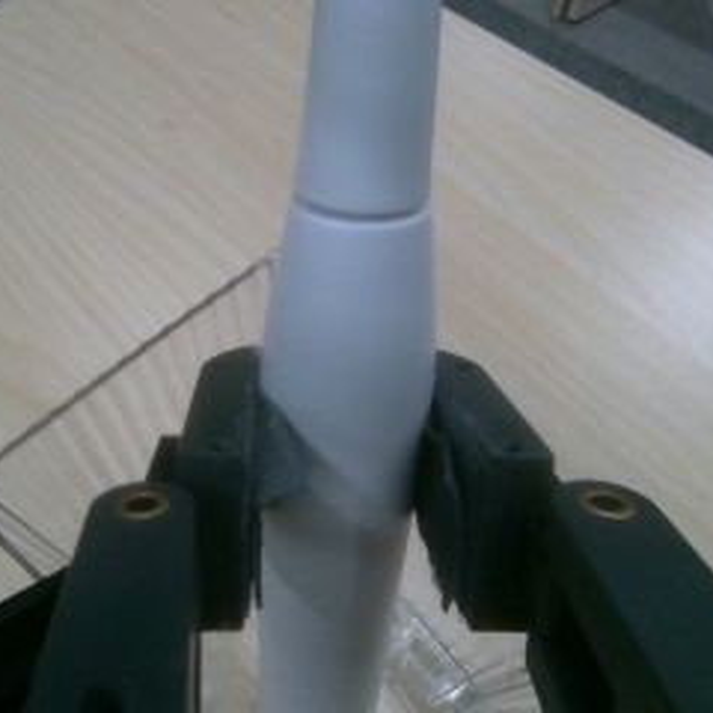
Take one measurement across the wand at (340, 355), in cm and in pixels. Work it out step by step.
Real size ≈ 2.3 cm
Edge pixels: (262, 355), (435, 357)
Size in the image = √((435 - 262)² + (357 - 355)²) = 173 px
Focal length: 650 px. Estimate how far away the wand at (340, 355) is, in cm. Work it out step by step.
Distance = focal length · real size / size in the image = 650 · 2.3 / 173 = 8.6 cm
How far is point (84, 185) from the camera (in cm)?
33.7
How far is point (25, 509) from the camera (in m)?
0.241
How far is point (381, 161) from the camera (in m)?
0.075
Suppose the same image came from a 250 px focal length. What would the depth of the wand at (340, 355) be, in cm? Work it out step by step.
Distance = focal length · real size / size in the image = 250 · 2.3 / 173 = 3.3 cm
